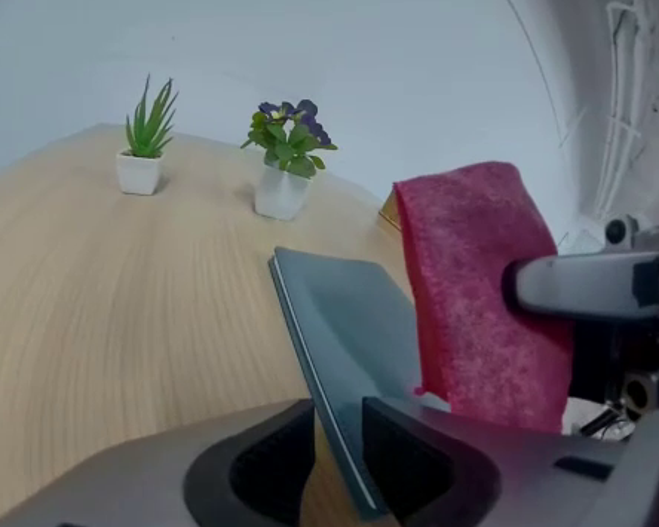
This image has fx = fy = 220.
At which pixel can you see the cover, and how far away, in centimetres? [348, 334], 16.7 cm
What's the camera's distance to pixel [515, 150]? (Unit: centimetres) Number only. 128.7
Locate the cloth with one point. [475, 293]
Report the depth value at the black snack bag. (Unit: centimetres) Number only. No black snack bag in this image.
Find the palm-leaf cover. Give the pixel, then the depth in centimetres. No palm-leaf cover in view.
